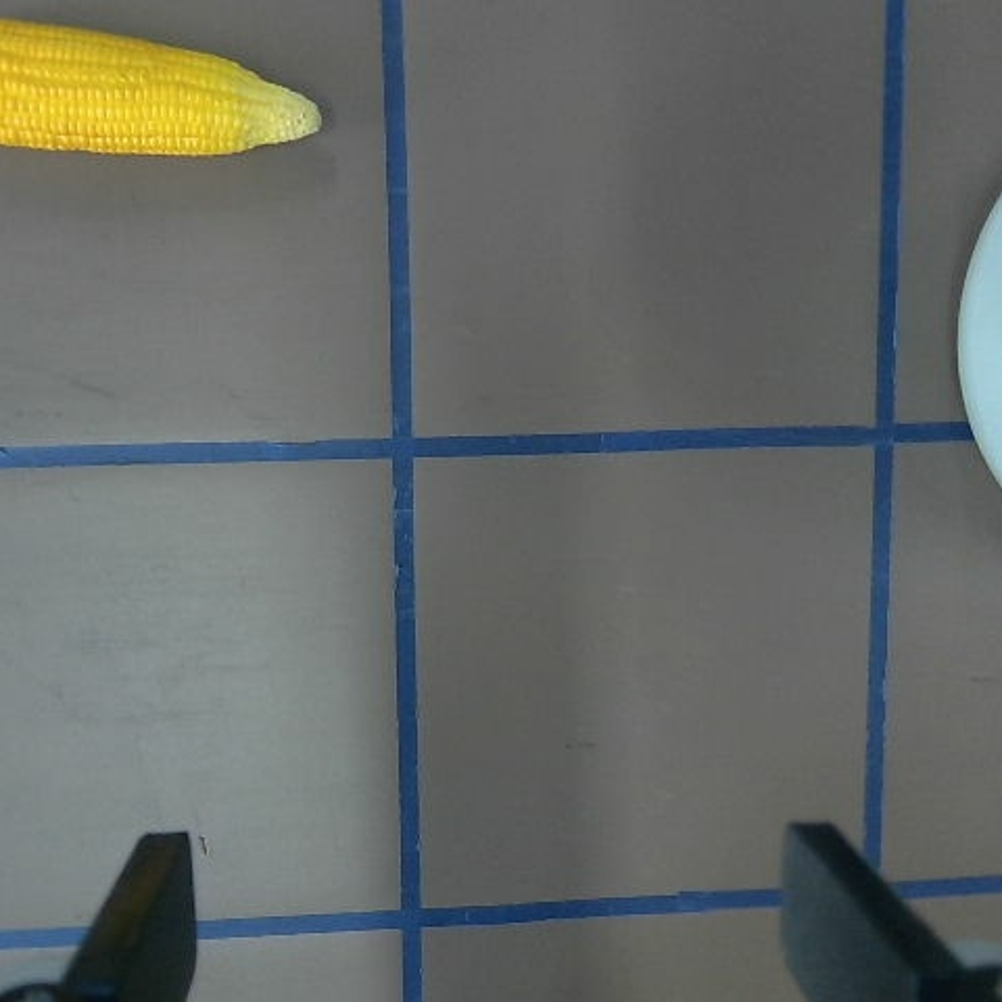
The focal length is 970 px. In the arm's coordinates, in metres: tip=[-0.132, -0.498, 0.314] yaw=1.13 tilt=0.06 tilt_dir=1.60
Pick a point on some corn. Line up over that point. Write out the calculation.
Corn: pixel (88, 115)
Spot straight below the gripper: (398, 571)
Offset right in the image ≈ -0.129 m
Offset up in the image ≈ 0.203 m
Image right, in the arm's axes = (cos(yaw), sin(yaw)) = (cos(1.13), sin(1.13)) = (0.427, 0.904)
Image up, in the arm's axes = (-sin(yaw), cos(yaw)) = (-0.904, 0.427)
Move = offset right × image right + offset up × image up = -0.129 × (0.427, 0.904) + 0.203 × (-0.904, 0.427) = (-0.239, -0.030) m
Goal = tip + move = (-0.132, -0.498) + (-0.239, -0.030) = (-0.371, -0.528) m
Distance to move = √((-0.239)² + (-0.030)²) = 0.241 m
Lined up before moving (within 0.02 m)? 0.241 ≥ 0.02, so no
